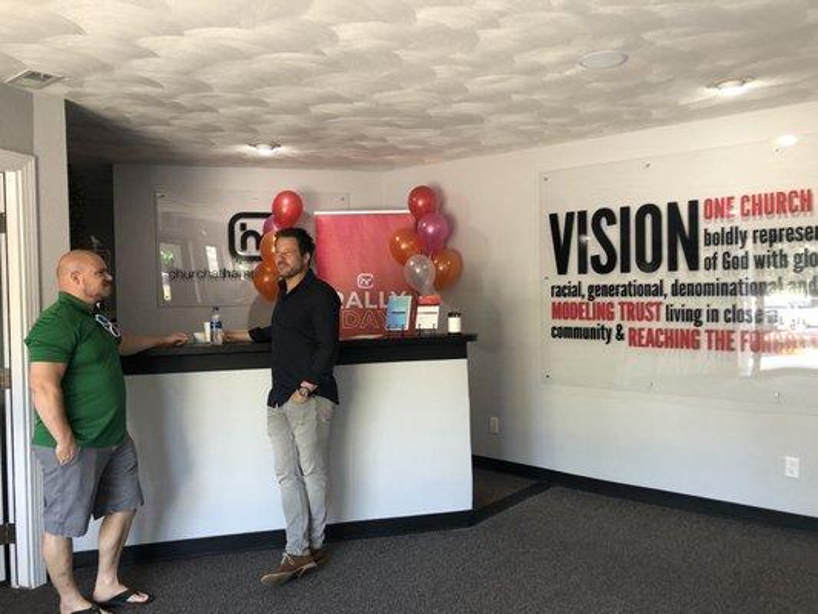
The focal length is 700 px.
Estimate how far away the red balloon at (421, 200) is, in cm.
515.6
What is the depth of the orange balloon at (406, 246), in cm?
500.0
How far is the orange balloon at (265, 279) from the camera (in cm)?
512.1
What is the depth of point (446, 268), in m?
5.012
